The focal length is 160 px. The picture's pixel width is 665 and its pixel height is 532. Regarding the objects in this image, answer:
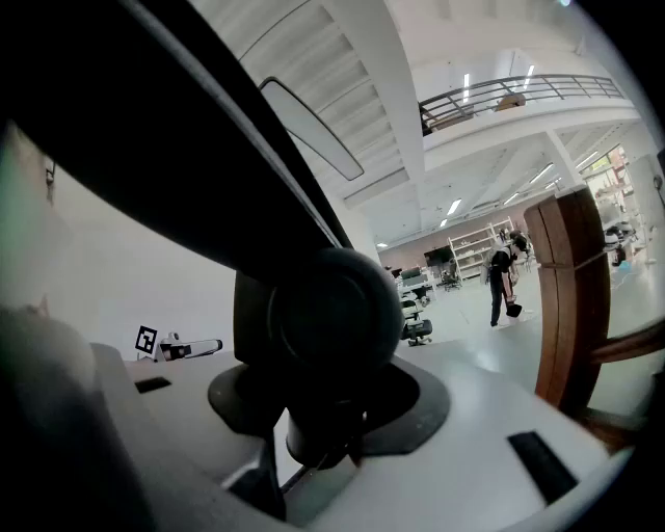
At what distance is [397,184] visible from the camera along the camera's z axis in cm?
212.6

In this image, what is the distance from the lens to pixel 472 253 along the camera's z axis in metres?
4.848

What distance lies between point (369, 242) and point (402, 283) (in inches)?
97.59

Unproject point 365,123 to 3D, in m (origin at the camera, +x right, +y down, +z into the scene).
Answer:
(0.282, -1.309, 1.172)

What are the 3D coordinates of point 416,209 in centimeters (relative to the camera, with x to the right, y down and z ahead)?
(222.4, -145.8, 391.4)

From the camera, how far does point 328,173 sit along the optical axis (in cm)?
180.2

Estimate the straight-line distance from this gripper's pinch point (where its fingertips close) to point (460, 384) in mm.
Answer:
1806

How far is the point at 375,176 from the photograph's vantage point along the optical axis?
210.0 centimetres

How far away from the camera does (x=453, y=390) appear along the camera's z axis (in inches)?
38.12

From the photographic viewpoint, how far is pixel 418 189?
2597 mm

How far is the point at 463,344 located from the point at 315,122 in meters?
2.752

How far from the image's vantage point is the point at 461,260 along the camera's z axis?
16.719 ft

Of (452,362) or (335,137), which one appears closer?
(335,137)

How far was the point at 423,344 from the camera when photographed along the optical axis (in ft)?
7.286

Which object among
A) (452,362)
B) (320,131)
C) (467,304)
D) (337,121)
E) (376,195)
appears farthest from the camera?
(467,304)

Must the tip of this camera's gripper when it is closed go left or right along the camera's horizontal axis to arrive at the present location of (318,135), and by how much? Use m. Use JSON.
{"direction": "left", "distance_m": 0.105}

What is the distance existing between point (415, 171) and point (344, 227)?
49.57 inches

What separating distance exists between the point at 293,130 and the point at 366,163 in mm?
1276

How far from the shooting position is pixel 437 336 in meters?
2.437

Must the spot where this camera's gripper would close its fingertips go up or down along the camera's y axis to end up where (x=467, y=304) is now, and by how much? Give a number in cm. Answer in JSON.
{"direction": "down", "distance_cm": 100.6}

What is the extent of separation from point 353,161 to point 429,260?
221.96 inches

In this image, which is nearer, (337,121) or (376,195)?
(337,121)

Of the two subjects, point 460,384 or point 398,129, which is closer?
point 460,384

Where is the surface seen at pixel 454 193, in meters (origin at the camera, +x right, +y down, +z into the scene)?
(3.042, -1.750, 3.240)

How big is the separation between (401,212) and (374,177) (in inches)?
83.83

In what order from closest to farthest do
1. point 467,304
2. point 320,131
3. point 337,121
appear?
point 320,131, point 337,121, point 467,304

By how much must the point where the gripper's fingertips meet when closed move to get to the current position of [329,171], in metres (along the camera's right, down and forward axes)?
(-0.058, -1.176, 1.682)
